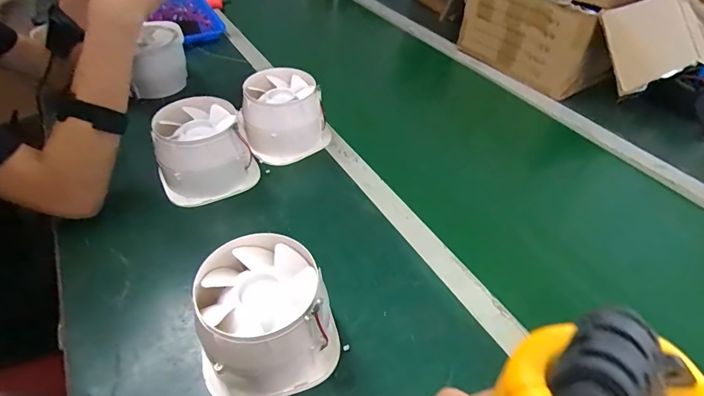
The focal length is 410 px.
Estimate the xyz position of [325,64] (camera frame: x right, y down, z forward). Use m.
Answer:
(-0.107, -0.533, 1.627)

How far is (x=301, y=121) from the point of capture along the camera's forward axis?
649 mm

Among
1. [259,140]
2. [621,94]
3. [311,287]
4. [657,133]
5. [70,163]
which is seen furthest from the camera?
[657,133]

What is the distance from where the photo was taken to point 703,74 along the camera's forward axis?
796 millimetres

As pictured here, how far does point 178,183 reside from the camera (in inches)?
22.60

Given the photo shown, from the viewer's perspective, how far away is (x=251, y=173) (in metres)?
0.62

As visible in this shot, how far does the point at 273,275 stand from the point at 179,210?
0.795 feet

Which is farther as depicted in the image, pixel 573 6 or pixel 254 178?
pixel 573 6

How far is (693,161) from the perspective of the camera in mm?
762

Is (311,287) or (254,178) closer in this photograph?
(311,287)

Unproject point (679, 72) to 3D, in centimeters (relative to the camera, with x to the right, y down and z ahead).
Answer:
(63.4, -24.4, 78.9)

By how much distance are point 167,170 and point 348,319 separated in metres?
0.32

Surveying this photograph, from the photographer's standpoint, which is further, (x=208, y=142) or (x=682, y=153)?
(x=682, y=153)

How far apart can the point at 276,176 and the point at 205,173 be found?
109mm

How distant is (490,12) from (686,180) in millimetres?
486

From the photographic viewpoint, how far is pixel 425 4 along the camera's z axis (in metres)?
1.20

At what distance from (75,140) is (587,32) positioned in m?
0.84

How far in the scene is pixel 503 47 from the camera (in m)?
0.86

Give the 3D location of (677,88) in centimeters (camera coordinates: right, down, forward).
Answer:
(61.1, -20.5, 76.4)

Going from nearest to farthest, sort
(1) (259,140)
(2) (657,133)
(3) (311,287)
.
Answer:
(3) (311,287), (1) (259,140), (2) (657,133)

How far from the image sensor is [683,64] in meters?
0.80

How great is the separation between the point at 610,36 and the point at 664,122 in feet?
0.77

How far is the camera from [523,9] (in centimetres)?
78.9
